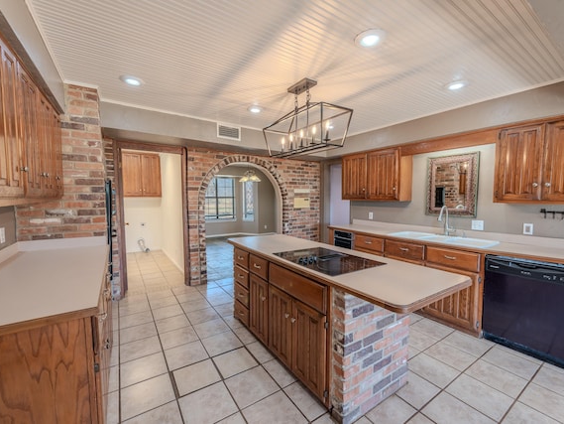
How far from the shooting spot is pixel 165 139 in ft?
11.4

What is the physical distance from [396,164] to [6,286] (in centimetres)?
399

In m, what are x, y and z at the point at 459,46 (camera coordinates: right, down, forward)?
(1.21, -1.12, 1.75)

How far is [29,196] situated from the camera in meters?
1.58

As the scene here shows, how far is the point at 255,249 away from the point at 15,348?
1.63 meters

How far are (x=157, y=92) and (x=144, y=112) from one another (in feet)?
1.81

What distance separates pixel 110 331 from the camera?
2395 mm

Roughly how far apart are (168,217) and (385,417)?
5.16 metres

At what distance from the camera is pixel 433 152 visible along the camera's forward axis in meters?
3.47

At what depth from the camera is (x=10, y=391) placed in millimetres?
1085

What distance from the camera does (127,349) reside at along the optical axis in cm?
247

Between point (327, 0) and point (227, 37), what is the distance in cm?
68

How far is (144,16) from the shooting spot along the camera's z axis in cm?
151

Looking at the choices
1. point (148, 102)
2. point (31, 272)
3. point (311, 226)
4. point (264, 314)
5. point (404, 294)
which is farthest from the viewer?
point (311, 226)

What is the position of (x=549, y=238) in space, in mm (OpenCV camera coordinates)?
(2669, 268, 2547)

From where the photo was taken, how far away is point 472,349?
95.8 inches

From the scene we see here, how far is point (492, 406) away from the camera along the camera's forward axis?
1755mm

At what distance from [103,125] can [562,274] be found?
453 centimetres

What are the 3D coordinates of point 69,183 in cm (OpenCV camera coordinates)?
(-197, -27, 246)

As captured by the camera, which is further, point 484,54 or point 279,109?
point 279,109

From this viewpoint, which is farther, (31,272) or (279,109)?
(279,109)

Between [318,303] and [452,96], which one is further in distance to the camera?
[452,96]

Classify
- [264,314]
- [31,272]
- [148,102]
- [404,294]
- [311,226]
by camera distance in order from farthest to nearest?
[311,226], [148,102], [264,314], [31,272], [404,294]
